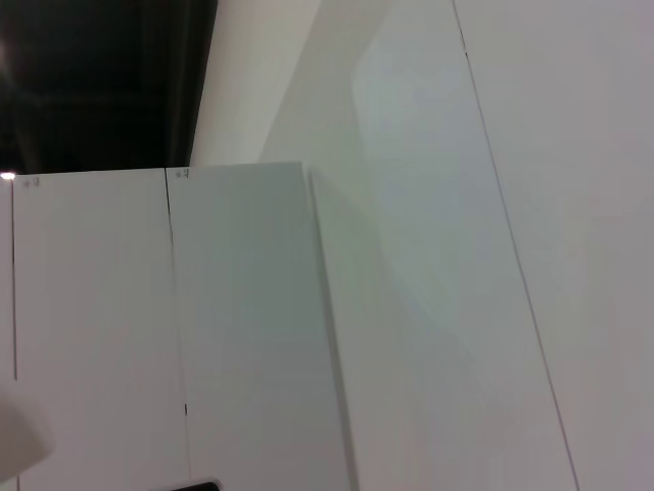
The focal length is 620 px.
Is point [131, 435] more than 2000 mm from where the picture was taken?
No.

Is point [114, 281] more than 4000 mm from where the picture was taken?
No.

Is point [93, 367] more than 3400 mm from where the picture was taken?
No.

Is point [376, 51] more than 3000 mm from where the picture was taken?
No.

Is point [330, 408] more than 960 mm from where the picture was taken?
Yes.

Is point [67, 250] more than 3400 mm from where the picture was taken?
No.

